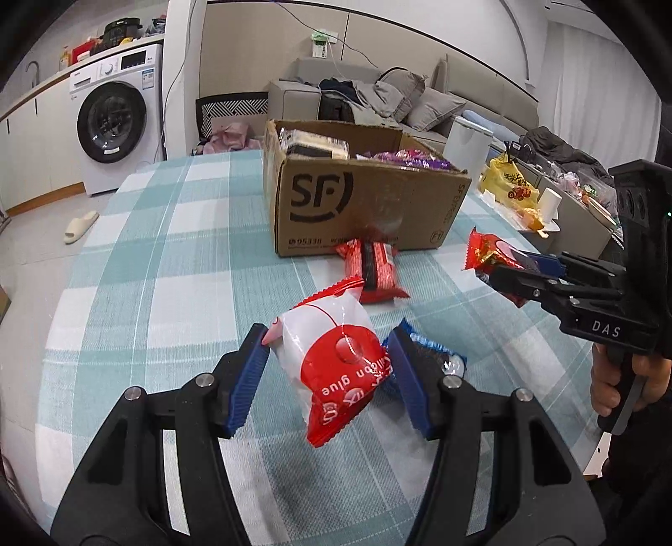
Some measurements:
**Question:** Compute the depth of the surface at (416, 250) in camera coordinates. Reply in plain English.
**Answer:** 30.0 cm from the camera.

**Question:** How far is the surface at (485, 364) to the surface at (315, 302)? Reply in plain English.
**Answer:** Best guess: 18.0 cm.

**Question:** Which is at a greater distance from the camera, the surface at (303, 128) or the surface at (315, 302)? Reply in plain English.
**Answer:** The surface at (303, 128), it's more distant.

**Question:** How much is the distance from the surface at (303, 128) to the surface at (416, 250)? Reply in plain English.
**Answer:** Around 21.4 cm, point to point.

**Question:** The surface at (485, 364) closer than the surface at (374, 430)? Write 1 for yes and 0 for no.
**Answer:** 0

